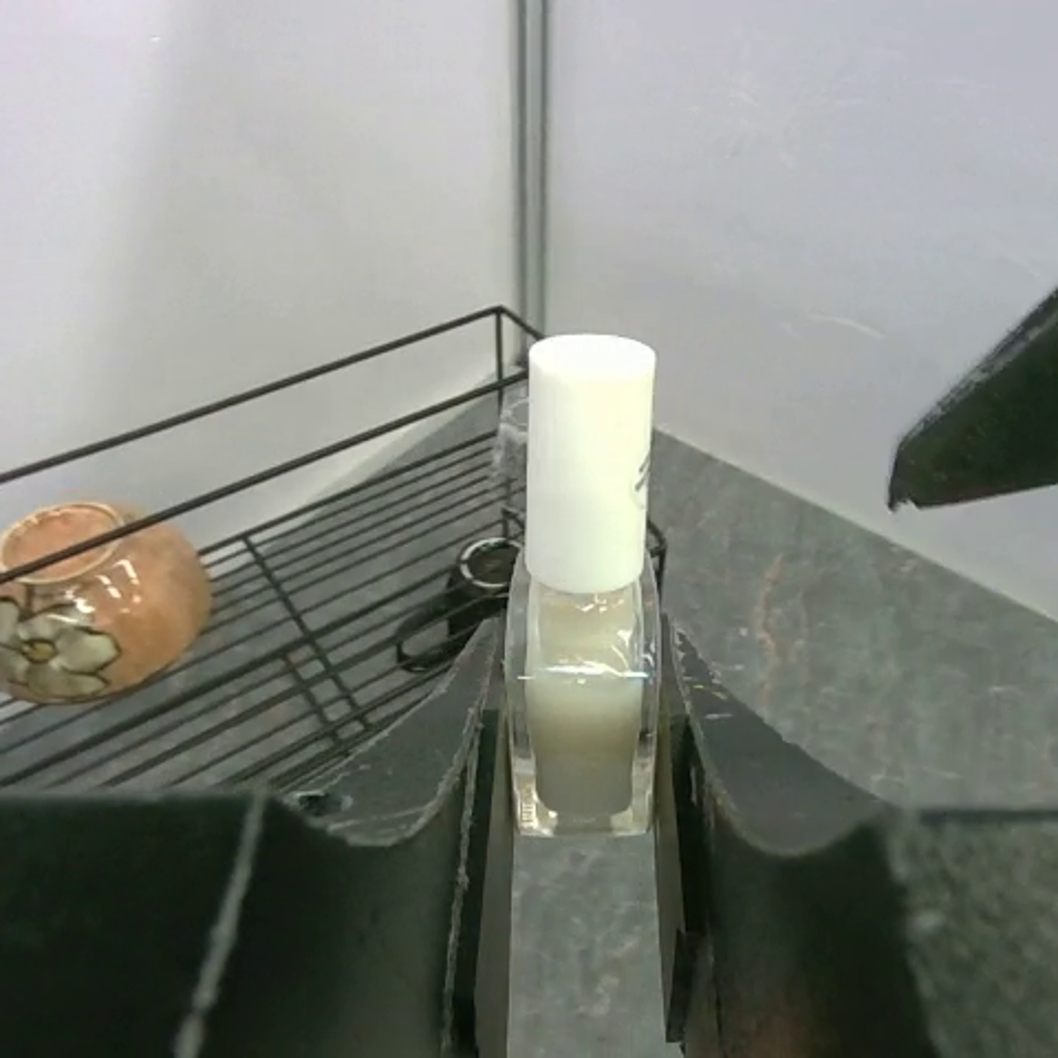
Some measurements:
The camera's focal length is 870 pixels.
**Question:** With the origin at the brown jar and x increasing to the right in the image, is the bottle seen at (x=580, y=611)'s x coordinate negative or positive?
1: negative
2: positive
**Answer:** 2

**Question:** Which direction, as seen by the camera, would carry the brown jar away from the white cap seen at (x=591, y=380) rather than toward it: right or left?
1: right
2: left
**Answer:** 2

